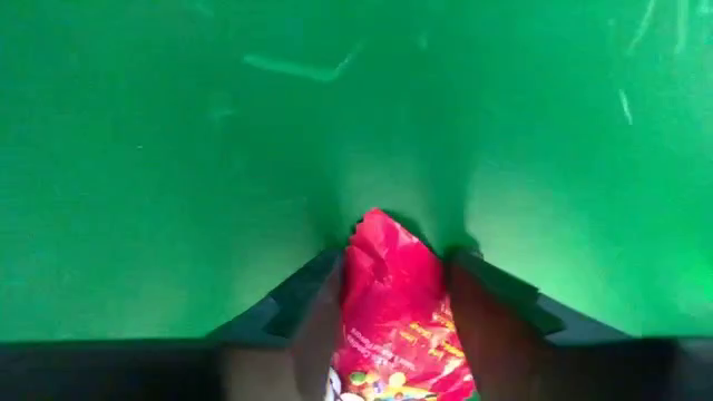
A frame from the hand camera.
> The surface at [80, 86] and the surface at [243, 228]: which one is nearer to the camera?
The closer one is the surface at [80, 86].
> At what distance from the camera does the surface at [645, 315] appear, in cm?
The surface at [645, 315] sits about 11.9cm away.
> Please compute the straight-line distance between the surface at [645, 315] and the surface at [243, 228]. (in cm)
They're about 13.2cm apart.
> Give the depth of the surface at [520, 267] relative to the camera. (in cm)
Looks like 10.7cm.
